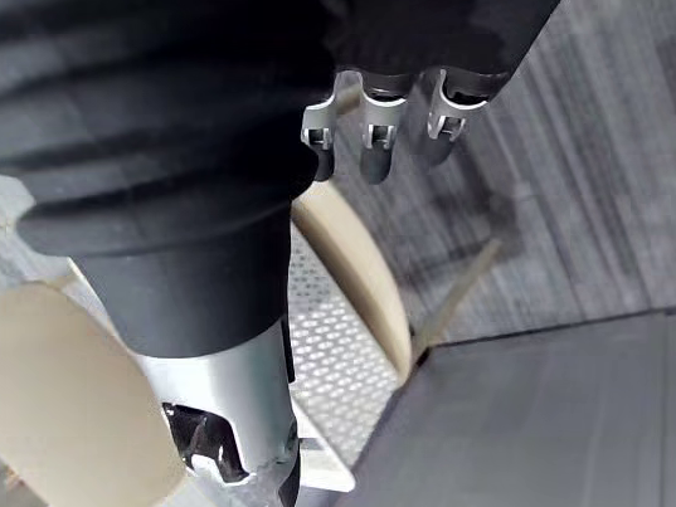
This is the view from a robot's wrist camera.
[request] Tell me: the spot at pixel 544,30 or the spot at pixel 516,5, which is nearer the camera? Tell me briefly.
[reply] The spot at pixel 516,5.
[request] Find how much deeper the spot at pixel 434,211 is than the spot at pixel 553,29 in this image. (in inches) Tell me briefly.
[reply] 9.5 inches behind.
[request] camera to the spot at pixel 193,217 distance pls
(in inches) Tell me briefly.
[reply] Depth: 2.2 inches.
[request] Along the viewing direction, how far away is the spot at pixel 558,240? (in inches) Tell me briefly.
[reply] Its depth is about 29.0 inches.
[request] So how far away from us is the spot at pixel 520,50 in this picture? (in inches) Tell me briefly.
[reply] Close to 3.4 inches.
[request] Give an estimate of the distance between the spot at pixel 520,50 and the spot at pixel 558,240. (in inches) Tell me briefly.
[reply] 29.6 inches
